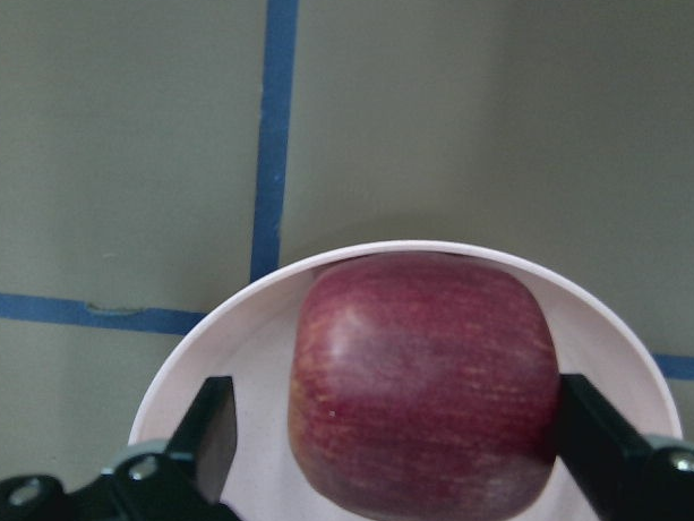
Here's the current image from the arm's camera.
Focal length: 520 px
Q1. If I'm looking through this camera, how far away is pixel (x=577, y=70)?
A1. 165 mm.

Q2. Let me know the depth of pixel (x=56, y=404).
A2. 191 mm.

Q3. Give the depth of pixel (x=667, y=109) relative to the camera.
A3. 168 mm.

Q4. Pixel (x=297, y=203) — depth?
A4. 175 mm.

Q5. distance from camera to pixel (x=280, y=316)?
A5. 176 mm.

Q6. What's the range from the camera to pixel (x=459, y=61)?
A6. 165 mm.

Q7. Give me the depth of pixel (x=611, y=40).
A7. 164 mm.

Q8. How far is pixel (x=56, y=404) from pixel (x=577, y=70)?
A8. 213 mm.

